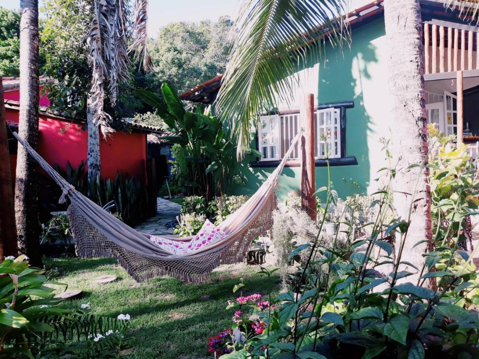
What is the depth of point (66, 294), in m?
3.512
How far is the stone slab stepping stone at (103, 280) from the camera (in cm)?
414.5
